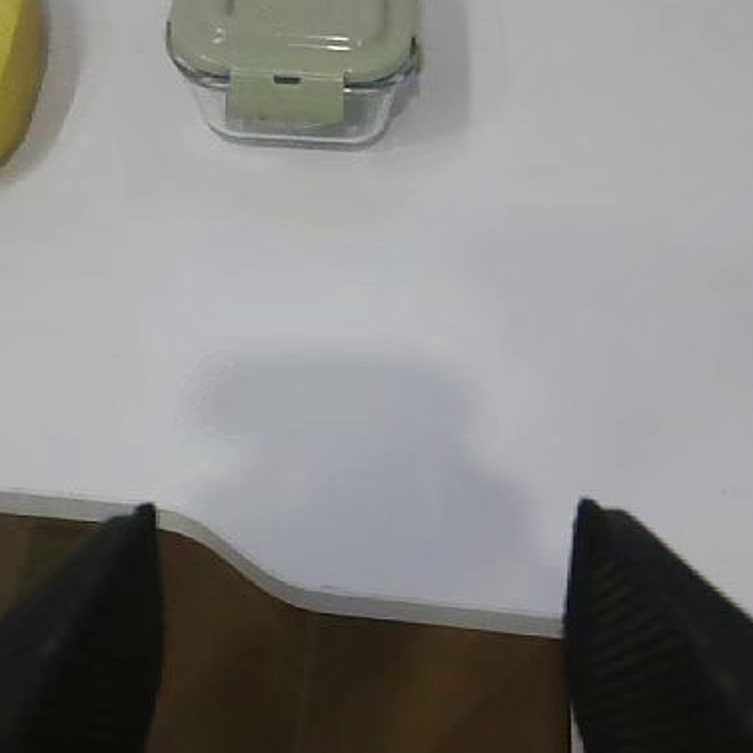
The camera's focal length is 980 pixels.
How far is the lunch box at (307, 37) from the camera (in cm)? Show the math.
True span ≈ 10.2 cm
Opposite edges: (166, 37), (420, 37)
Span in pixels = 420 - 166 = 254 px
Distance = focal length · true span / span in pixels = 980 · 10.2 / 254 = 39.4 cm
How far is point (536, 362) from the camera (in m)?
0.382
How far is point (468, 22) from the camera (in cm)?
49.9
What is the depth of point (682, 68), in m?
0.492
